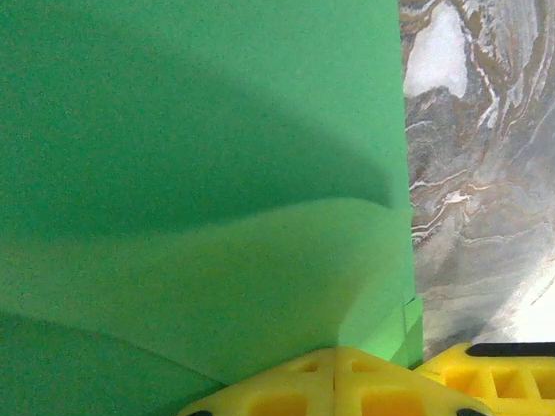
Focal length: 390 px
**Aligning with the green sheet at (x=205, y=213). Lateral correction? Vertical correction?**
1.8 cm to the left and 4.9 cm up

